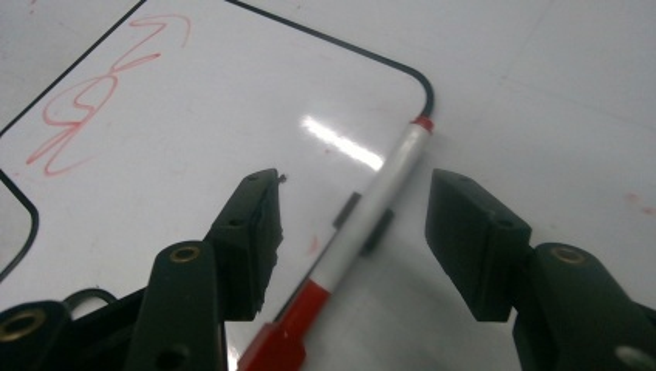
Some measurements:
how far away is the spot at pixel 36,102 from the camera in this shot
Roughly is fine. About 8 inches.
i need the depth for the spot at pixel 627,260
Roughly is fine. About 4 inches.
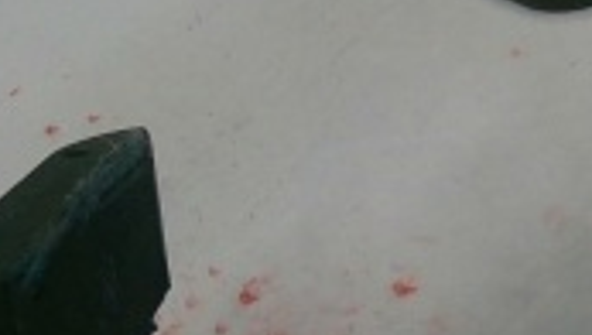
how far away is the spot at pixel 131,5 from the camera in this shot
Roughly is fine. About 9 inches.
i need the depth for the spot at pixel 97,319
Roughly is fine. About 4 inches.
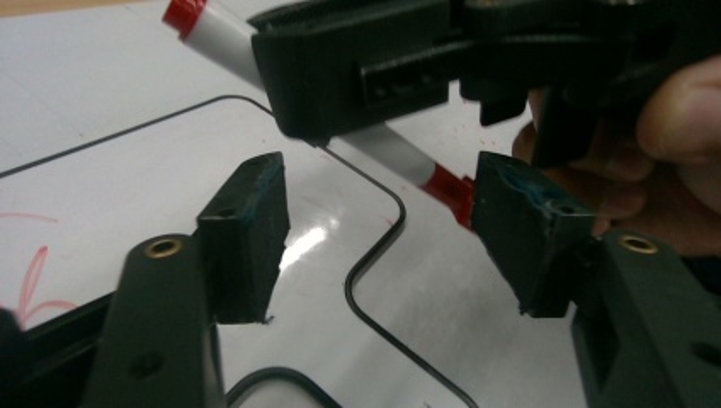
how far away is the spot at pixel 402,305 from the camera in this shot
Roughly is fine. About 7 inches.
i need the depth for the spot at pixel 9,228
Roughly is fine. About 6 inches.
